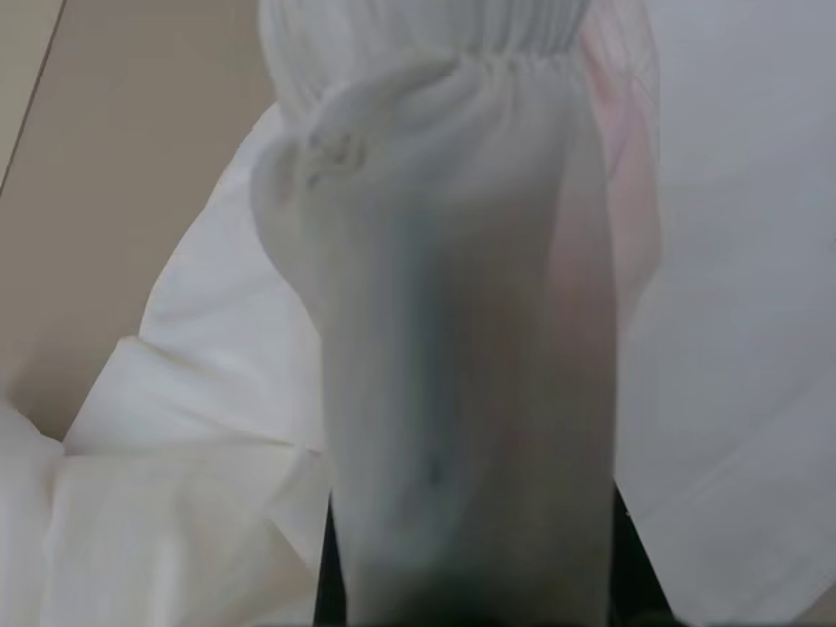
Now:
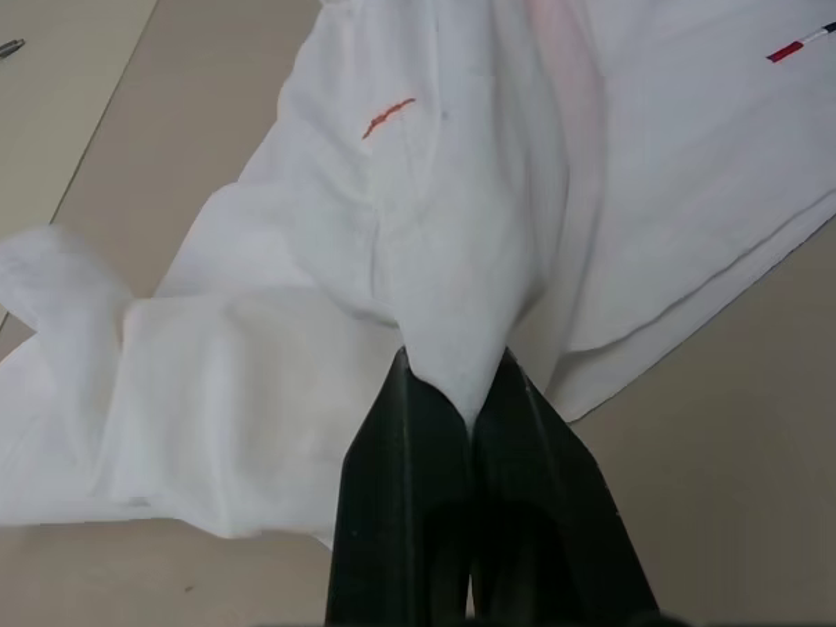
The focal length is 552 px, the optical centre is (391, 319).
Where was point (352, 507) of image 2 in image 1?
on the gripper
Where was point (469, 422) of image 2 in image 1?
moved
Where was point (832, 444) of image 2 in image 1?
out of view
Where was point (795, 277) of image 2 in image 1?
out of view
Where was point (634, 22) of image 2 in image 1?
out of view
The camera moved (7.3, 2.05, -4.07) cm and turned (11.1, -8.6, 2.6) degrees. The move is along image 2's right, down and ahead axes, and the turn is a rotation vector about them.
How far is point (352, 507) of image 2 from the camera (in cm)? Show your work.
In image 1: it moves with the camera, so can't triangulate
Estimated depth ~ 6.1 cm
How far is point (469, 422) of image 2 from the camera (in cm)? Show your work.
In image 1: it moved, so can't triangulate
Estimated depth ~ 6.7 cm
